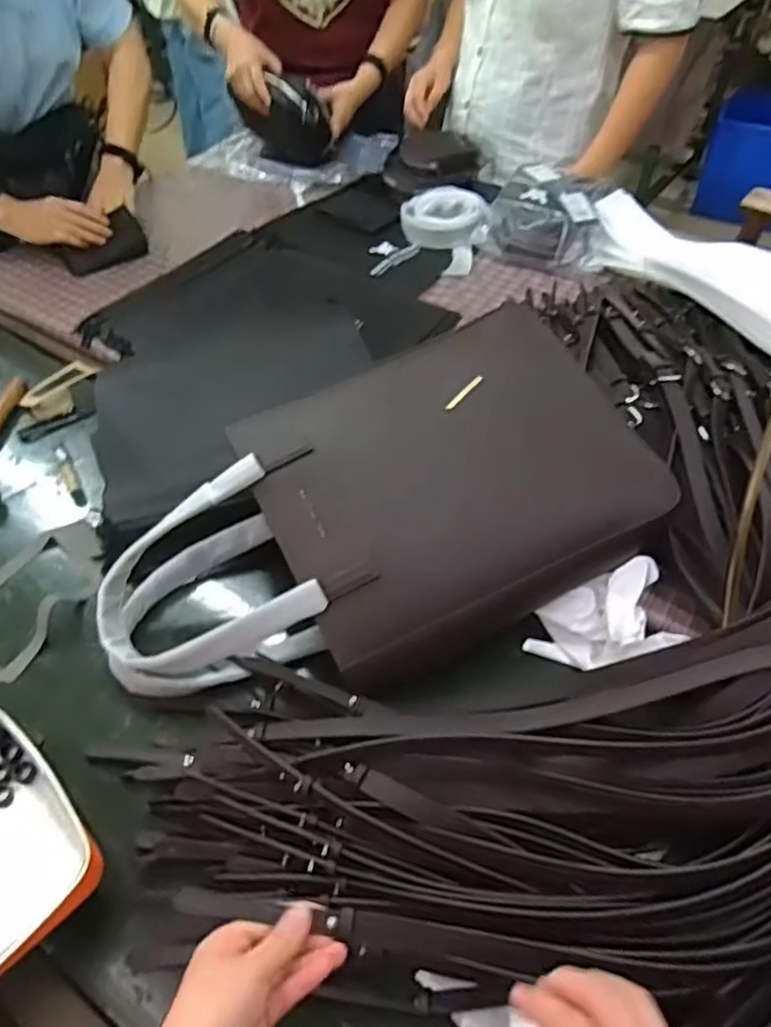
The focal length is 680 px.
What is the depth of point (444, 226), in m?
1.118
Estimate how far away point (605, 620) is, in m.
0.651
